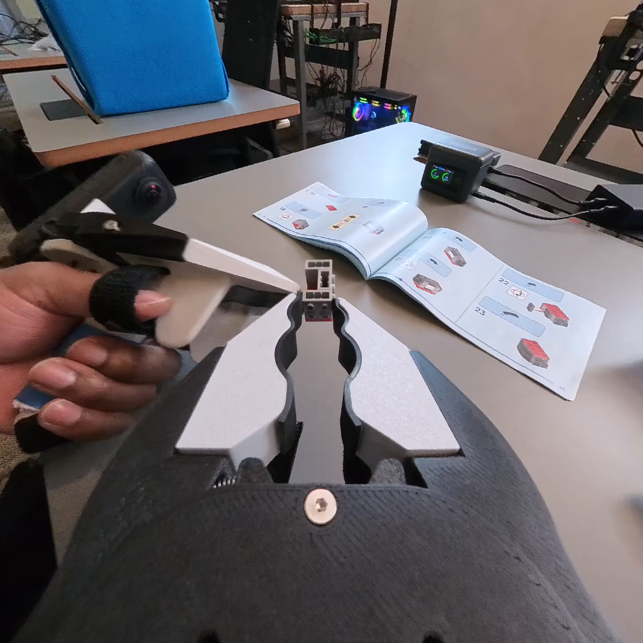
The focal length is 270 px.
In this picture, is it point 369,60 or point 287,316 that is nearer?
point 287,316

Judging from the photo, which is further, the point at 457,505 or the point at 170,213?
the point at 170,213

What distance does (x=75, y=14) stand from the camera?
63.8 centimetres

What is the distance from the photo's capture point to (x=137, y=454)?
6.2 cm

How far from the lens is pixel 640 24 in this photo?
867mm

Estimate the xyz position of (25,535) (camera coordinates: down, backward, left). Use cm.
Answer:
(12.1, -15.2, 16.7)

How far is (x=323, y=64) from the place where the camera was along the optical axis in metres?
2.41

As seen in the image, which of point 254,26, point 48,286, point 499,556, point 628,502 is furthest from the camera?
point 254,26

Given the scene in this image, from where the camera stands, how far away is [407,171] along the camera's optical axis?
45.6 centimetres

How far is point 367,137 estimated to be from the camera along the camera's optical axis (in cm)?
55.8

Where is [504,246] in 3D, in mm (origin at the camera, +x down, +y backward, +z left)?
(-89, -321, -218)

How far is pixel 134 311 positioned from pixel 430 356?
0.21m

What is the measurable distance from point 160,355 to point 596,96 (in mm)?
1765

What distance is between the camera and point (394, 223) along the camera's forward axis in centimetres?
30.9

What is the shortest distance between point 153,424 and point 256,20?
151.1cm

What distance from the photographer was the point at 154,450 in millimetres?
63

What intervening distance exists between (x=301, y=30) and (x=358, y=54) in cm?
78.0
